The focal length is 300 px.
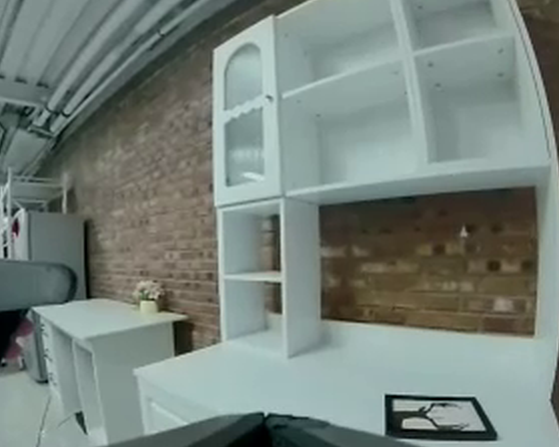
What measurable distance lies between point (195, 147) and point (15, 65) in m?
2.335

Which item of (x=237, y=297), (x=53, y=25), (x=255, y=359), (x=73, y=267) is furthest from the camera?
(x=73, y=267)

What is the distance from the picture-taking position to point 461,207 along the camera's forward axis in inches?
35.47

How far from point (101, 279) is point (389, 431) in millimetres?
2604

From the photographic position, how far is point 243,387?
665 millimetres

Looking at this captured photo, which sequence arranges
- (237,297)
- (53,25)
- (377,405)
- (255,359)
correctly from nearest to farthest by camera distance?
(377,405) < (255,359) < (237,297) < (53,25)

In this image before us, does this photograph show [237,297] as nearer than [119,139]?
Yes

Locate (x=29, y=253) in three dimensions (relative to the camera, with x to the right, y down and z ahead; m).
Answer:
(-2.092, 0.194, 2.061)

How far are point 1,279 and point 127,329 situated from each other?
4.607 ft

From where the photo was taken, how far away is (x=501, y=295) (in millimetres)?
806

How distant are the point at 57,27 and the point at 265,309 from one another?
2665 millimetres

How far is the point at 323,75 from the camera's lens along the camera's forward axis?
1.116 m

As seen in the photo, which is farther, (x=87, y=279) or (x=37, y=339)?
(x=87, y=279)

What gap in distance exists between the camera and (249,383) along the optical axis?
692 mm

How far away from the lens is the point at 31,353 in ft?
6.577

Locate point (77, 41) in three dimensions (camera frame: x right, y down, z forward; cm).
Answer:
(-166.2, -159.9, 209.5)

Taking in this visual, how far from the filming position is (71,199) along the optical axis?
9.490 feet

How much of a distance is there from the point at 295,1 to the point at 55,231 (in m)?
2.527

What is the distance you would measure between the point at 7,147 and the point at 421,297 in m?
4.827

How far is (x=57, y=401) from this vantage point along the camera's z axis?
1.644 meters

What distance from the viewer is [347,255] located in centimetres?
111.6

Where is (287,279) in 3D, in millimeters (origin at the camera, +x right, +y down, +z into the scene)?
(25, 168, 899)

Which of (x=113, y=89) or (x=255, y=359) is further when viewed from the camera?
(x=113, y=89)
